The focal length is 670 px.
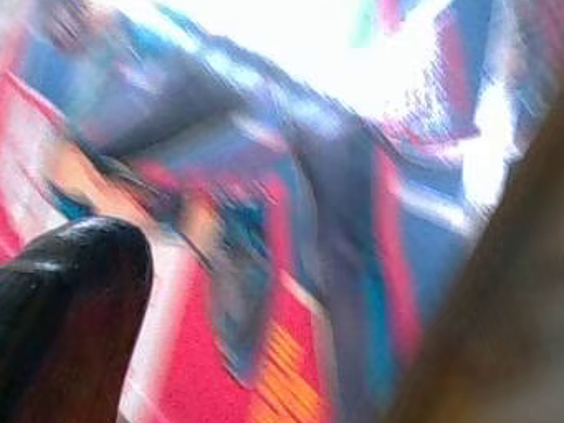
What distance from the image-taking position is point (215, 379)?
131 millimetres

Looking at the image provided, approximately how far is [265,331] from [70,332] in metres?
0.057

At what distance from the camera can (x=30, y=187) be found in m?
0.209

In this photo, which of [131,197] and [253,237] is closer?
[253,237]

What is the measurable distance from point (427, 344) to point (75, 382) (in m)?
0.054

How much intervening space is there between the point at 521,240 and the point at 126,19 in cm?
13.9

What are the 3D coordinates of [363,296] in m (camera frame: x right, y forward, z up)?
(0.014, 0.111, -0.014)

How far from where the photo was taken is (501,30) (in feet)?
0.344

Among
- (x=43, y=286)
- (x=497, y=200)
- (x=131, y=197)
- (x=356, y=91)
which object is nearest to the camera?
(x=43, y=286)

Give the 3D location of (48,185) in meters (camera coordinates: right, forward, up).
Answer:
(-0.066, 0.200, 0.007)

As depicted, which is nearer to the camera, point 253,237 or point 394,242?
point 394,242

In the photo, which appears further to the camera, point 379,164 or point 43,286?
point 379,164

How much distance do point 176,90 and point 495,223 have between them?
9.4 centimetres

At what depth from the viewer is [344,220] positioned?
11.7 cm

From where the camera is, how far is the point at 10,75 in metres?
0.246

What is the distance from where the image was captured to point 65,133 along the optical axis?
0.668 ft

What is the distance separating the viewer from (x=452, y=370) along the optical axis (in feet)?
0.367

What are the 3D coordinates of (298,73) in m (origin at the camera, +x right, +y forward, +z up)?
(0.004, 0.136, 0.028)

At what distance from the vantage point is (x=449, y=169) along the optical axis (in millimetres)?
105

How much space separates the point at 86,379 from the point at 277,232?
2.25 inches

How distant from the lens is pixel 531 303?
0.104 m

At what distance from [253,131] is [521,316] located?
2.65 inches

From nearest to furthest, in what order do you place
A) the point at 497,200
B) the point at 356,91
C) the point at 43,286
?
1. the point at 43,286
2. the point at 497,200
3. the point at 356,91
